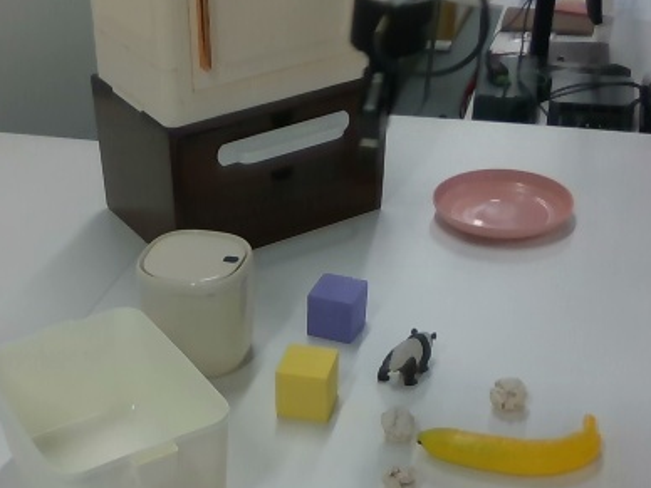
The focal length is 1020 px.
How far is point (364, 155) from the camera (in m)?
1.058
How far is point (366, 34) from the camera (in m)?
0.957
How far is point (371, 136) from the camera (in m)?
1.042
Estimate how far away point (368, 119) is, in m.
0.994
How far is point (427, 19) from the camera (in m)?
0.950
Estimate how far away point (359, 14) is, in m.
0.954
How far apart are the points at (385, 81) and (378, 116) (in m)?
0.033
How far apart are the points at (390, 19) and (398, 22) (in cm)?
0.9
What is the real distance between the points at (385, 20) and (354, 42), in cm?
4.0
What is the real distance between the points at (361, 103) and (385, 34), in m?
0.065
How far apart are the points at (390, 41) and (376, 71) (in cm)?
3.2
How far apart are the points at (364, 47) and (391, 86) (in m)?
0.052
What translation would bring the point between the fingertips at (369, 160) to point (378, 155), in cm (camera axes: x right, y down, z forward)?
0.6, -0.2, -1.4
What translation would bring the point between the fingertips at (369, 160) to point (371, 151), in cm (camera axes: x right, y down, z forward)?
-0.2, -0.4, -2.2
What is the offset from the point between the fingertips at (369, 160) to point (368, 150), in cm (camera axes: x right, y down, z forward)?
-0.5, -0.6, -2.2
